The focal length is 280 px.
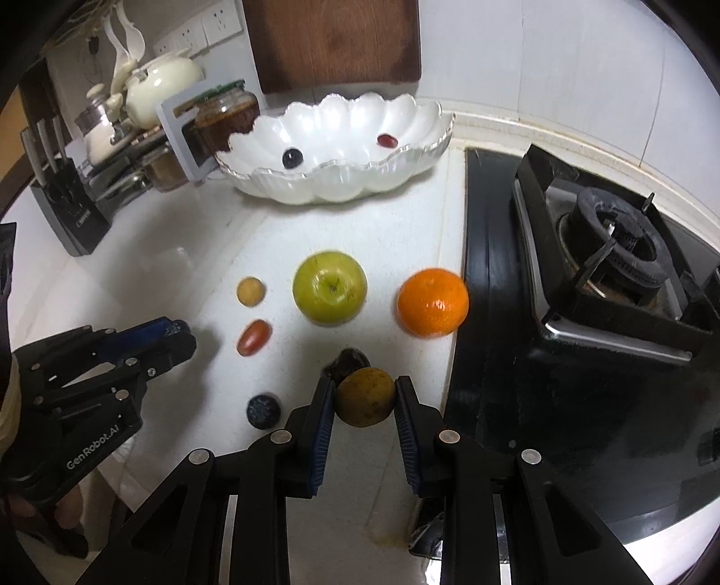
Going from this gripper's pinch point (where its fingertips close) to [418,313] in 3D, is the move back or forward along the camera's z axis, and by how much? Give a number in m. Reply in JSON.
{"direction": "forward", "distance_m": 0.031}

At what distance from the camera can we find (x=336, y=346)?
184mm

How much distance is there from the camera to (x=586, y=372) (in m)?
0.143

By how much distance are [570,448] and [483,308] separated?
115 mm

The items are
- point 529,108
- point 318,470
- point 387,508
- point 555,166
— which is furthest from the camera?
point 529,108

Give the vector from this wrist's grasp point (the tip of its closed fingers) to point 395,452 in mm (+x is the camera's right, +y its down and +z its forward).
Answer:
(17, 44, 13)

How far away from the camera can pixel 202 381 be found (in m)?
0.178

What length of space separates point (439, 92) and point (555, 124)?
192mm

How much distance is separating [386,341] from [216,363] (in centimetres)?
12.7

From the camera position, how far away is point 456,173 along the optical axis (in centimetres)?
29.3

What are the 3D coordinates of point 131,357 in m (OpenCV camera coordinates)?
(-0.121, 0.025, 0.105)

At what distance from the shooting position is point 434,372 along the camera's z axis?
6.54 inches

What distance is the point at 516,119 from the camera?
308mm

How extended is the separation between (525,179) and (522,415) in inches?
8.46

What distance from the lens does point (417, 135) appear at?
12.43 inches

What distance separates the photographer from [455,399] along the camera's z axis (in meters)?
0.149

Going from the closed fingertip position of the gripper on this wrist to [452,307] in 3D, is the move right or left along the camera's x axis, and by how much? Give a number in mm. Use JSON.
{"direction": "right", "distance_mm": 49}

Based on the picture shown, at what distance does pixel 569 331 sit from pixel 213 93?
48.5 centimetres

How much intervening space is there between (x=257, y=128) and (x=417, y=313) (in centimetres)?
36.1

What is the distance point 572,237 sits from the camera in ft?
0.615

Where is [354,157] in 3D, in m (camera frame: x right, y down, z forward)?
(-0.012, -0.198, 0.324)

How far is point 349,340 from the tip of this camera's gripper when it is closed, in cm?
6.0

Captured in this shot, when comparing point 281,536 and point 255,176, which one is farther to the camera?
point 255,176

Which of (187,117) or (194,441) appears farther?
(187,117)

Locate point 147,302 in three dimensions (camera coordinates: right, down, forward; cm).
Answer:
(-23.6, -0.8, 23.6)

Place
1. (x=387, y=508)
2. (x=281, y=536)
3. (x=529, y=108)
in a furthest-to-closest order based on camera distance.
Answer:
(x=529, y=108) → (x=387, y=508) → (x=281, y=536)

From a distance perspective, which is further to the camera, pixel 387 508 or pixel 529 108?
pixel 529 108
